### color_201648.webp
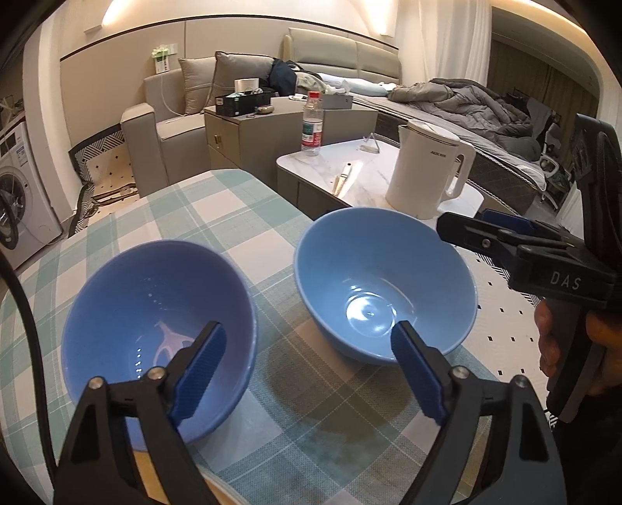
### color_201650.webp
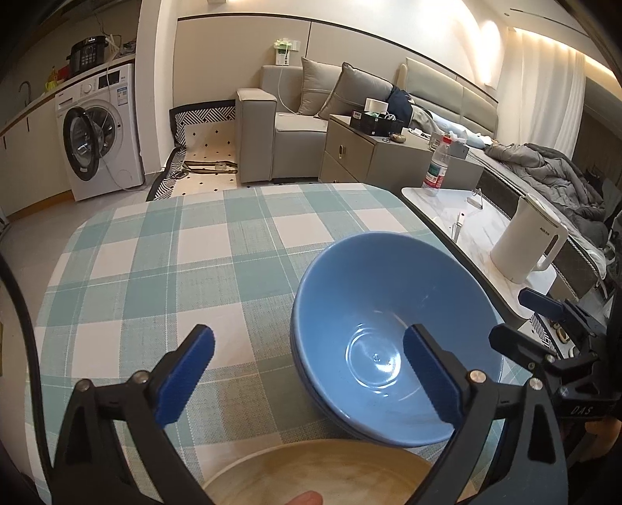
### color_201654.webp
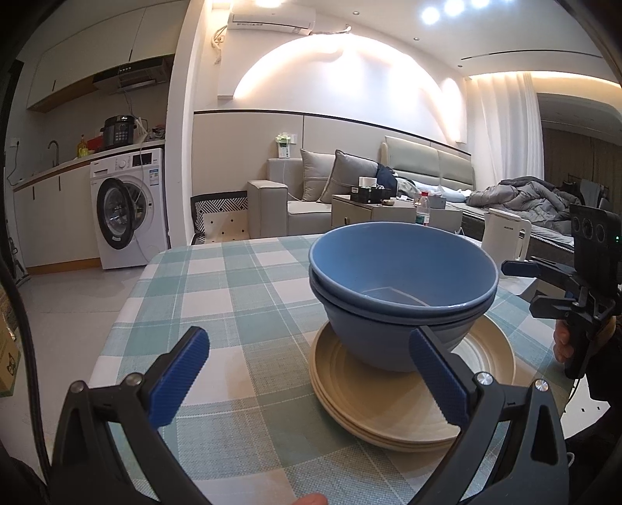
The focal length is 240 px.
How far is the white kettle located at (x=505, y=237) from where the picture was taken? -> 594 millimetres
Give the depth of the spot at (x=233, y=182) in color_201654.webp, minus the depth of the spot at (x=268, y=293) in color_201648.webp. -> 1748 millimetres
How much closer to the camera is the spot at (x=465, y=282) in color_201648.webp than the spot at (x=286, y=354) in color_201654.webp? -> 52 millimetres
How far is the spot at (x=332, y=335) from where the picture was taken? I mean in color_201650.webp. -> 181 millimetres
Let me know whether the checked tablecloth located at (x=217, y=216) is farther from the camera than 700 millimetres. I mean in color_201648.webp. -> nope
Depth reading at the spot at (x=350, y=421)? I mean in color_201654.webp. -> 132 millimetres
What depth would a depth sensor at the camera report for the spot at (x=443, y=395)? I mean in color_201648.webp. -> 59 millimetres
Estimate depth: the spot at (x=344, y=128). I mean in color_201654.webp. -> 2170 millimetres
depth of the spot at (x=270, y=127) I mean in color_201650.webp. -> 1099 millimetres
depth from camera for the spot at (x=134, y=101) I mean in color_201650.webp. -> 868 millimetres
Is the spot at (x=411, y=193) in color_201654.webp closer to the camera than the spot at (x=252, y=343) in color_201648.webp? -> nope
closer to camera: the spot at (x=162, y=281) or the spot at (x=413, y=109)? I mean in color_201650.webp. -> the spot at (x=162, y=281)
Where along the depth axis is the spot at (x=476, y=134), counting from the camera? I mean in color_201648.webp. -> 1288 millimetres
